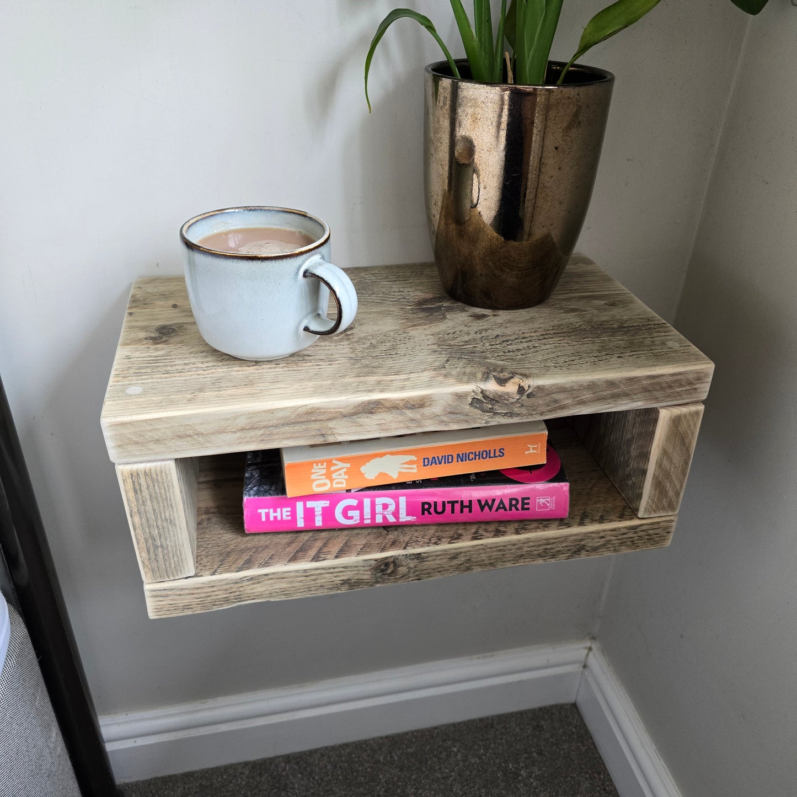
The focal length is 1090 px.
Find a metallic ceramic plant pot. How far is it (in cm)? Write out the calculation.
Location: (510, 180)
Opposite edges: (483, 307), (551, 63)
Span in the image = sqrt((551 - 483)^2 + (307 - 63)^2) = 253 px
True span ≈ 15.1 cm
Distance = focal length * true span / span in the image = 1090 * 15.1 / 253 = 65.1 cm
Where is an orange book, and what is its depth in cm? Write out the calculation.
Location: (411, 456)
Opposite edges: (284, 474), (545, 440)
Span in the image = sqrt((545 - 284)^2 + (474 - 440)^2) = 263 px
True span ≈ 16.2 cm
Distance = focal length * true span / span in the image = 1090 * 16.2 / 263 = 67.1 cm
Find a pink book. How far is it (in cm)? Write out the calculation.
Location: (404, 499)
Opposite edges: (244, 503), (569, 492)
Span in the image = sqrt((569 - 244)^2 + (503 - 492)^2) = 325 px
True span ≈ 20.3 cm
Distance = focal length * true span / span in the image = 1090 * 20.3 / 325 = 68.1 cm
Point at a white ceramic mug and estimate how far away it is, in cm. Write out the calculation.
Location: (265, 286)
Opposite edges: (185, 257), (352, 316)
Span in the image = sqrt((352 - 185)^2 + (316 - 257)^2) = 177 px
True span ≈ 10.0 cm
Distance = focal length * true span / span in the image = 1090 * 10.0 / 177 = 61.6 cm
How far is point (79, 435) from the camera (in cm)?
79.8
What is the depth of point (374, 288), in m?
0.73
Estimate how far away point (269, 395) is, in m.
0.60
